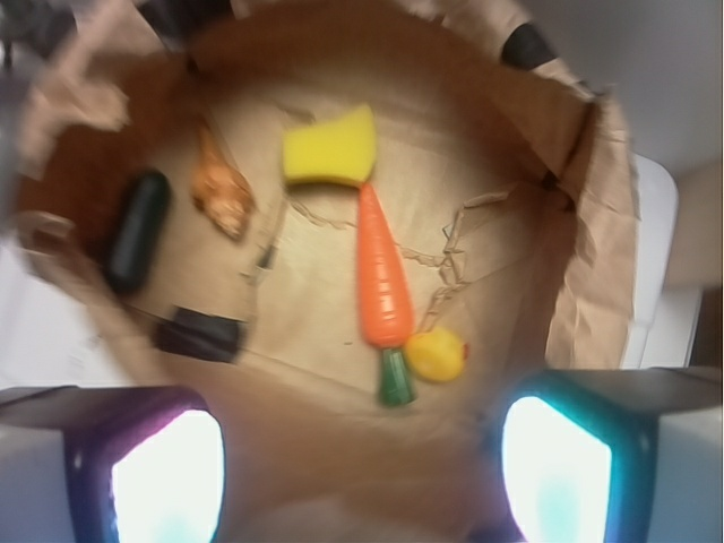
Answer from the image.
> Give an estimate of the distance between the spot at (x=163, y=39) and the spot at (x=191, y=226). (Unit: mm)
It's about 105 mm.
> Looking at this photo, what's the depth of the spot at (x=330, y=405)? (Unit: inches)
I'd estimate 8.5 in.
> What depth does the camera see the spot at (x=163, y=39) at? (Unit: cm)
Maybe 15.2 cm.
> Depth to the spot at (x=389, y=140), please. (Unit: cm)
That's 23.2 cm.
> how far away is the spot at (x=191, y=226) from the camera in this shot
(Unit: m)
That's 0.227 m.
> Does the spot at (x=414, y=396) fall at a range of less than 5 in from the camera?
no
